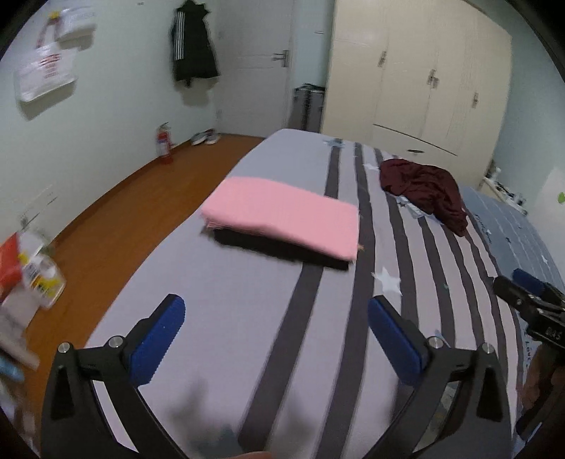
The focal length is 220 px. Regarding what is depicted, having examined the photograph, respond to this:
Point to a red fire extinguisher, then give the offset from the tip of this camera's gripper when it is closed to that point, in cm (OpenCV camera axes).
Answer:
(163, 143), offset (-96.8, -78.9, 144.1)

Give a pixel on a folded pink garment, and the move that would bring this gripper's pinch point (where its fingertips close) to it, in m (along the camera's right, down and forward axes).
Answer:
(282, 220), offset (0.011, -0.055, 0.269)

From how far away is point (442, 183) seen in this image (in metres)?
0.606

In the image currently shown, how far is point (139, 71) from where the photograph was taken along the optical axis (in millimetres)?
1056

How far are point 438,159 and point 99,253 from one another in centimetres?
243.3

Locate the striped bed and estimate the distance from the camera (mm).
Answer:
[226, 303], 328 mm

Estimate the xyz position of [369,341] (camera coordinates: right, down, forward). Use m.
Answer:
(0.142, 0.169, 0.284)

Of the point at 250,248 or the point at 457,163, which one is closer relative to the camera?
the point at 250,248

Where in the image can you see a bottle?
[32, 275]

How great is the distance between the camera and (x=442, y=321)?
0.986 ft

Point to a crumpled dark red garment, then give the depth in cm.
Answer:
(427, 190), 58.7 cm

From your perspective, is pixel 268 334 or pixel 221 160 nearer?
pixel 268 334

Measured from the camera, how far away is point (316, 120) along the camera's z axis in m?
1.585

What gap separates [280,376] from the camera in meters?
0.247

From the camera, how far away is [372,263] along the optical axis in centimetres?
40.7

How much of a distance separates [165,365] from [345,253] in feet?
1.139

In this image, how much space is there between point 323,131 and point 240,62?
1242mm

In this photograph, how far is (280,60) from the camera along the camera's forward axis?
1.647m

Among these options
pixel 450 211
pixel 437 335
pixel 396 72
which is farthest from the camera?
pixel 396 72

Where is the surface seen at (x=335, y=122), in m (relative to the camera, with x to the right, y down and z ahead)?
(0.441, -0.823, 1.459)

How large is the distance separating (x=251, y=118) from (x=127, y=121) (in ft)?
4.370

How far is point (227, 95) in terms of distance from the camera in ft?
6.595
